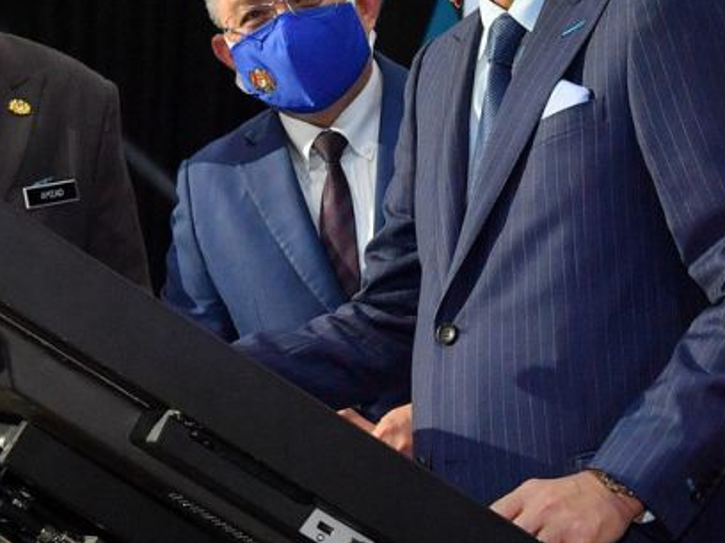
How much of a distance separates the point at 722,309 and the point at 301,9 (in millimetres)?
1261

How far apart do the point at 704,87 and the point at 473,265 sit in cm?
29

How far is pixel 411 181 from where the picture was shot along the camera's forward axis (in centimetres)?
180

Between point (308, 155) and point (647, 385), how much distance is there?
1.11 metres

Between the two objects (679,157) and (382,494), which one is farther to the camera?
(679,157)

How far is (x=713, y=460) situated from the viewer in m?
1.30

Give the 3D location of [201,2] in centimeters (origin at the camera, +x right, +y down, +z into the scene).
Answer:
(-61, -102, 565)

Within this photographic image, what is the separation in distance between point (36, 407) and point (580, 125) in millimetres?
683

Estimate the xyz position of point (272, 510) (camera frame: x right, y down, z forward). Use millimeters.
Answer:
(-56, 150, 953)

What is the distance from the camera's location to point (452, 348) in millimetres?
1492

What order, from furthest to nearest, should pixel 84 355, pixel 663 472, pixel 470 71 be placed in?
pixel 470 71, pixel 663 472, pixel 84 355

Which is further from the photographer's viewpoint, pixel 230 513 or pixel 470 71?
pixel 470 71

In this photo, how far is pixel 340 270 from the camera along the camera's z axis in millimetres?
2294

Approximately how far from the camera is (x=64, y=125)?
232 centimetres

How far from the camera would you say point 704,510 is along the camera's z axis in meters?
1.42

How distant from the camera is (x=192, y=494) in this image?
3.20 ft

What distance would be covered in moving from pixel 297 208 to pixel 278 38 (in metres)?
0.28

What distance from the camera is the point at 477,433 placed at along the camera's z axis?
1.47 m

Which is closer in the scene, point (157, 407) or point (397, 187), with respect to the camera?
point (157, 407)

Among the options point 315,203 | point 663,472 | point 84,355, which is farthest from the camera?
point 315,203

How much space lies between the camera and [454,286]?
151cm

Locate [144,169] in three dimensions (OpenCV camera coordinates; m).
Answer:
(-0.82, -0.39, 5.66)

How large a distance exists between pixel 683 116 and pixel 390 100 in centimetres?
105
